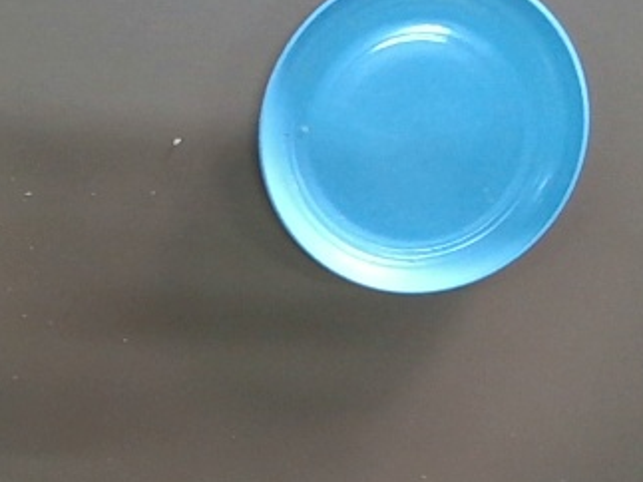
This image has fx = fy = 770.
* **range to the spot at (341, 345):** 54 centimeters
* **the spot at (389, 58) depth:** 48 centimeters
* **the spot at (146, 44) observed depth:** 47 centimeters
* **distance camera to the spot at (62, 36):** 47 centimeters
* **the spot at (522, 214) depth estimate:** 50 centimeters
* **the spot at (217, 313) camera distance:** 53 centimeters
